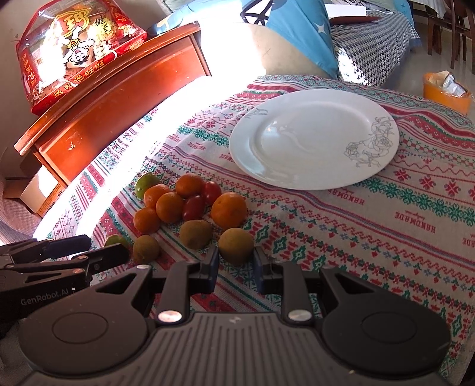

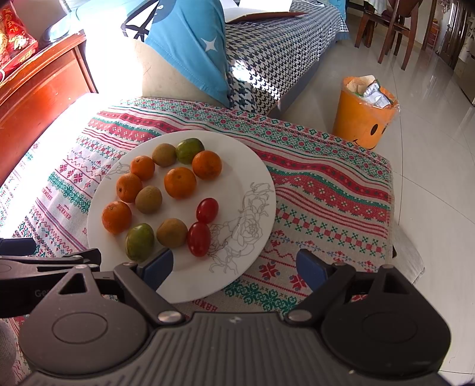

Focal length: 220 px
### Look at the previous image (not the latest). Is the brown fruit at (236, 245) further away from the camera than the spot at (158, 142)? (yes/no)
No.

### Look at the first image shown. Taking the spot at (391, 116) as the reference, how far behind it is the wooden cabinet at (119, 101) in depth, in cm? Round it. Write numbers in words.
Seventeen centimetres.

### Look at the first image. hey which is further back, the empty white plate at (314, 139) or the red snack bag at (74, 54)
The red snack bag.

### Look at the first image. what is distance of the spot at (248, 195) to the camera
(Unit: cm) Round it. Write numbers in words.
Twenty-two centimetres.

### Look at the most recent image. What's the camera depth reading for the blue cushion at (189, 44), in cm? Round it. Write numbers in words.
Twenty-four centimetres.

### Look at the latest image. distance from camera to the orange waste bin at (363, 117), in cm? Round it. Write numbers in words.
Fifty-one centimetres.

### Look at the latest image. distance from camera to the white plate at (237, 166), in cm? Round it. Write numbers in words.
Twenty-four centimetres.

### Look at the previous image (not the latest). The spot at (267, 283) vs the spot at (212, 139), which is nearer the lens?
The spot at (267, 283).

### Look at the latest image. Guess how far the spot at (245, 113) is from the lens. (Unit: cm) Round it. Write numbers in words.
Thirty centimetres.

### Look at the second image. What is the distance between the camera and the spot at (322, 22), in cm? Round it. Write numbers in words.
Seventy-five centimetres.

